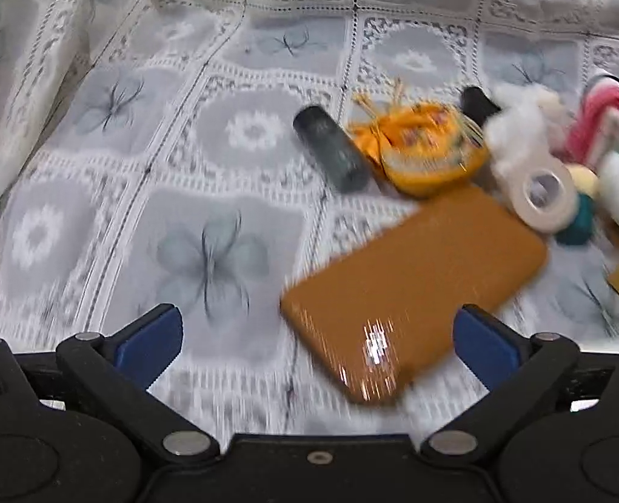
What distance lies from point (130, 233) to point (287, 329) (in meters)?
0.117

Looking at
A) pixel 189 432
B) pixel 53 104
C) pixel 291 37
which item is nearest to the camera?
pixel 189 432

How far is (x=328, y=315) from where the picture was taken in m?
0.223

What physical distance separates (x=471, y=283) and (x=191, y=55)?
1.038 ft

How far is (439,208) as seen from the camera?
26.4 centimetres

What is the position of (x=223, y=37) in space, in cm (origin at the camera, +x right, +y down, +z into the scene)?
(-8.7, -20.9, 40.6)

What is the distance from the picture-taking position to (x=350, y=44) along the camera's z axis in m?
0.406

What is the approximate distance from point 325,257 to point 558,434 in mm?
208

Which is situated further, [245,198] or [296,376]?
[245,198]

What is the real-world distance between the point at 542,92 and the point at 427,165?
12.6 cm

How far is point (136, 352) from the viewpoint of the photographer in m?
0.109

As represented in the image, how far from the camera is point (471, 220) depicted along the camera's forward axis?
258 mm

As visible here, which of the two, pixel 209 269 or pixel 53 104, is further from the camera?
pixel 53 104

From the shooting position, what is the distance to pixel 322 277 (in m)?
0.236

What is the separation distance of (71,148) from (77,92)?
8.2 cm

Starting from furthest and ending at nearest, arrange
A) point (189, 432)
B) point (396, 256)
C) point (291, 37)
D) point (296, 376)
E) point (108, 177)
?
point (291, 37) → point (108, 177) → point (396, 256) → point (296, 376) → point (189, 432)

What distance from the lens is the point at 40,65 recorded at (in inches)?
11.17

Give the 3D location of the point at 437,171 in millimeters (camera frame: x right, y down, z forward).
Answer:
(78, -48, 265)

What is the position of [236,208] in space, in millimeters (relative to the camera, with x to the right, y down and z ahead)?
(-46, -27, 282)

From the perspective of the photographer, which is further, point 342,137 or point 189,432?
point 342,137

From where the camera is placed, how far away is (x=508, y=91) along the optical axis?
298 mm

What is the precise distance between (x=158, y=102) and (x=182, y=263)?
0.519 feet

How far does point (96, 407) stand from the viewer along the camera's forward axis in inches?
2.94
